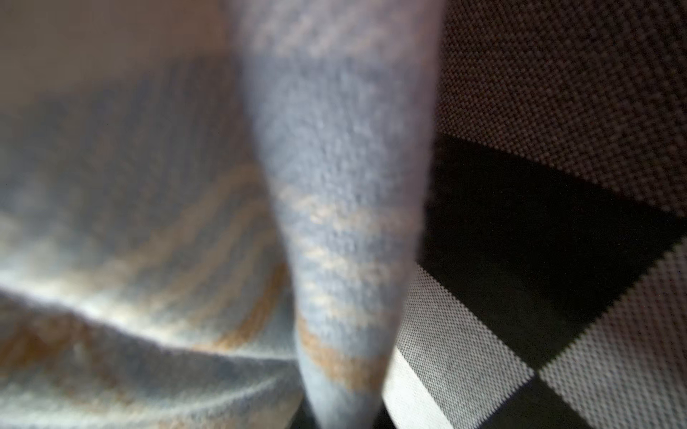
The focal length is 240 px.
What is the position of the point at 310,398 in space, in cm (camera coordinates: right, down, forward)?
(-0.8, 4.7, 6.5)

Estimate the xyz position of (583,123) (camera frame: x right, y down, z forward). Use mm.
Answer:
(76, -25, 75)

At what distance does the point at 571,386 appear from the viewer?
89 mm

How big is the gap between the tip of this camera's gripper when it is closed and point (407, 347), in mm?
94

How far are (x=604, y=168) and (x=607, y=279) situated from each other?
0.033 meters

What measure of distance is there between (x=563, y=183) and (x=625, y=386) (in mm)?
63

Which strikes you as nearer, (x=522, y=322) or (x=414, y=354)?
(x=522, y=322)

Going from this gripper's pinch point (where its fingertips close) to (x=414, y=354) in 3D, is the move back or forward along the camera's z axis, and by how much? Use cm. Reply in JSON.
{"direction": "forward", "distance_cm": 6.8}

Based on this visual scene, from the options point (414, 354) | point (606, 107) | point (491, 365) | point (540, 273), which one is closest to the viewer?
point (606, 107)

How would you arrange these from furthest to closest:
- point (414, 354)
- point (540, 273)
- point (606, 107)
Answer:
point (414, 354)
point (540, 273)
point (606, 107)

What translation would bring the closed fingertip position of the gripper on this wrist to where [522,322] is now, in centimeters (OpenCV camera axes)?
(7.7, -0.6, 0.7)

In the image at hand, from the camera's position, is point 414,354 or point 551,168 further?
point 414,354

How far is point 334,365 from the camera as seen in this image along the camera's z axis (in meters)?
0.069

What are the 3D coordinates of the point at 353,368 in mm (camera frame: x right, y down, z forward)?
(4, 42, 69)

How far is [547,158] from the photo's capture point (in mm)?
85

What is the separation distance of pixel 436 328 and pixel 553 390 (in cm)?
5.5

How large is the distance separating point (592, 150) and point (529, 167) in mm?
18

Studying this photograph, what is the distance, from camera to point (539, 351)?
0.097m

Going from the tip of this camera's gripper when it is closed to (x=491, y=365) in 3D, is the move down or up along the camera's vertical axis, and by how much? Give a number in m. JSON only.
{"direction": "down", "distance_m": 0.019}

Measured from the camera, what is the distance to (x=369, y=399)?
65 millimetres

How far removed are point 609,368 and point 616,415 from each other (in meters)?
0.015

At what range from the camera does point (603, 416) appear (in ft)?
0.270

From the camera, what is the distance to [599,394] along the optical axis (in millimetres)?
83

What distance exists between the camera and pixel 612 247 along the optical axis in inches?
2.96

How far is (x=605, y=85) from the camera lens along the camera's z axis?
0.070 m

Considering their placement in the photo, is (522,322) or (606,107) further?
(522,322)
